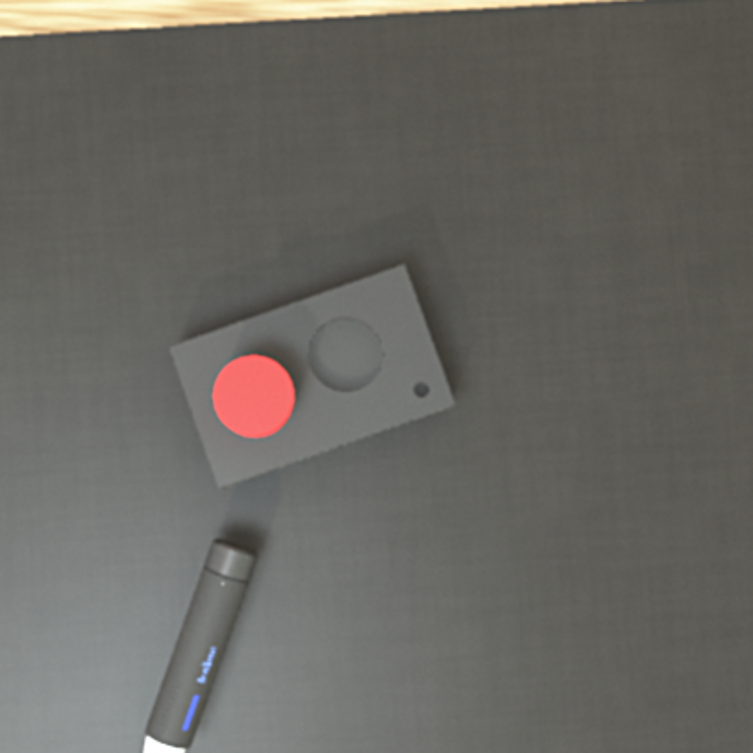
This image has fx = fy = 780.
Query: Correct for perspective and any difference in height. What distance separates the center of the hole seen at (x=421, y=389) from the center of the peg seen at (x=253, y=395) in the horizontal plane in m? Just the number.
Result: 0.06
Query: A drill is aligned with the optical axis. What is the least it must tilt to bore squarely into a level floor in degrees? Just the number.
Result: 9
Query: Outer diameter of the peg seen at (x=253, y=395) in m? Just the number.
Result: 0.03
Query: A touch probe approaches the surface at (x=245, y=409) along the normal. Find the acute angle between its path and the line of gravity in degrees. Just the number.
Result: 0
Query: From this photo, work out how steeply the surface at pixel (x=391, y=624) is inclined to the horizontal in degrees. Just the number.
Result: 0
